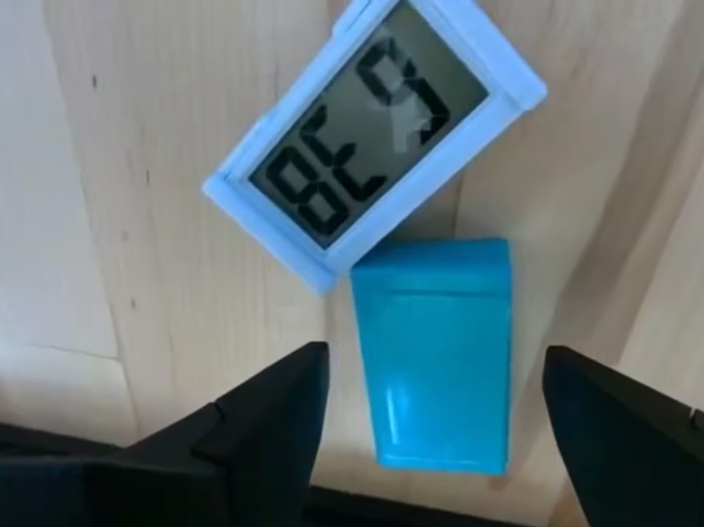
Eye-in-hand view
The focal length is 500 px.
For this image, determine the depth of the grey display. 0.091 meters
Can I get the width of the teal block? 0.032 meters
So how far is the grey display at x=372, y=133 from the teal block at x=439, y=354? 0.048 meters
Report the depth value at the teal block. 0.106 meters
